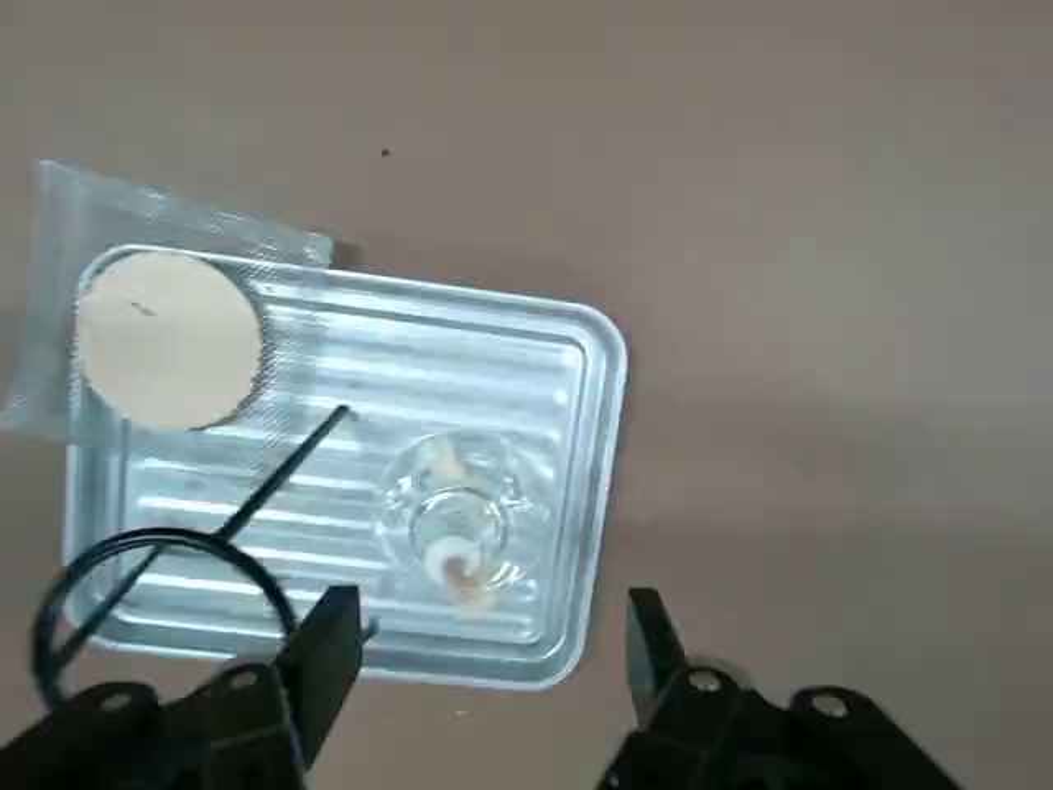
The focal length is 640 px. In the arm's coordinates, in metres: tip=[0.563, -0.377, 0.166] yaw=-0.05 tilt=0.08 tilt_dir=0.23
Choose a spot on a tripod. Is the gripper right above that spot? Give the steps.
Tripod: at (278, 474)
Going straight down, the gripper lands at: (493, 469)
Offset right in the image ≈ -0.107 m
Offset up in the image ≈ -0.001 m
Image right, in the arm's axes = (cos(yaw), sin(yaw)) = (cos(-0.05), sin(-0.05)) = (0.999, -0.050)
Image up, in the arm's axes = (-sin(yaw), cos(yaw)) = (0.050, 0.999)
Move = offset right × image right + offset up × image up = -0.107 × (0.999, -0.050) + (-0.001) × (0.050, 0.999) = (-0.107, 0.004) m
Target = tip + move = (0.563, -0.377) + (-0.107, 0.004) = (0.456, -0.373) m
Length of the move = √((-0.107)² + 0.004²) = 0.107 m
Lined up (within 0.02 m)? 0.107 ≥ 0.02, so no
